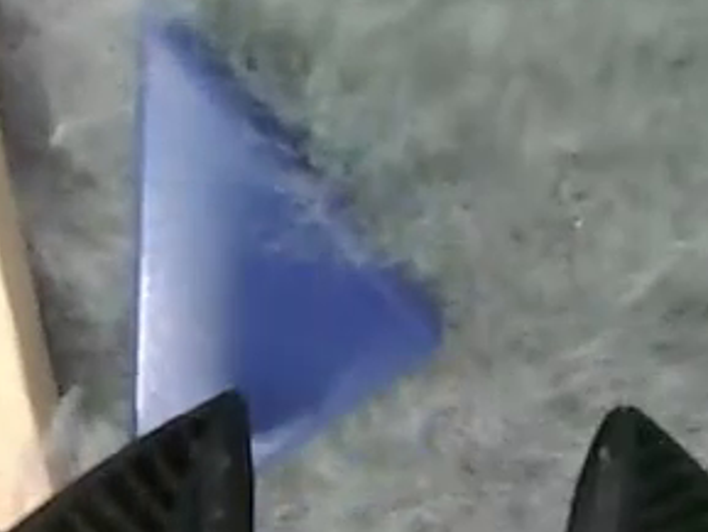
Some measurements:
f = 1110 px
- camera to the dark blue triangle at pixel [256, 285] distance pls
[a] 26.6 centimeters [b] 13.4 centimeters
- b
- camera to the spot at pixel [13, 126] distance pls
[a] 8.5 centimeters [b] 12.6 centimeters
- b
- camera to the spot at pixel [104, 109] distance pls
[a] 6.7 centimeters [b] 12.5 centimeters [c] 23.1 centimeters
- b
- camera to the spot at pixel [162, 437] distance pls
[a] 11.5 centimeters [b] 6.0 centimeters [c] 41.9 centimeters [d] 21.9 centimeters
- a
- camera to the spot at pixel [706, 373] distance pls
[a] 7.1 centimeters [b] 13.8 centimeters
- b
- camera to the spot at pixel [618, 413] distance pls
[a] 12.3 centimeters [b] 20.7 centimeters
- a
- How much distance separates the camera from the spot at pixel [625, 489]?
[a] 16.3 centimeters [b] 11.1 centimeters
- b
- So how far is the dark blue triangle at pixel [256, 285] from the spot at pixel [226, 52]?
[a] 2.9 centimeters [b] 4.5 centimeters
- a
